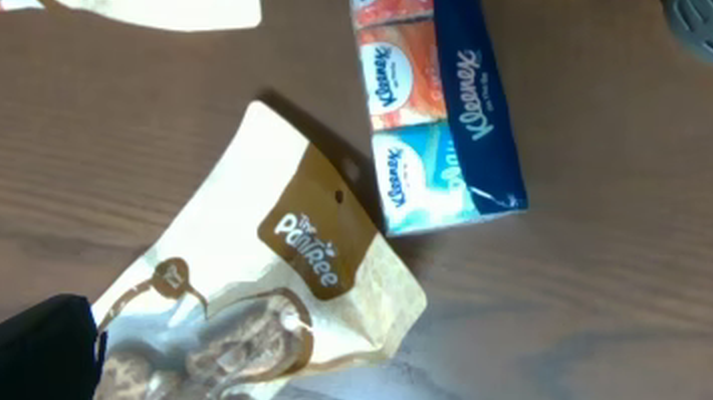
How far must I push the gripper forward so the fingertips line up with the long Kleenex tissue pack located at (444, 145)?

212 millimeters.

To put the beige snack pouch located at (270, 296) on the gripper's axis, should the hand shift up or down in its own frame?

Down.

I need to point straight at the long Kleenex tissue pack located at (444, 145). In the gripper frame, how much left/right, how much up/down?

19 millimeters right, 90 millimeters down.

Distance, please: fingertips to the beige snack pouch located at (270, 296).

268 millimeters.

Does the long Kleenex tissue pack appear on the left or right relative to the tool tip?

Right.

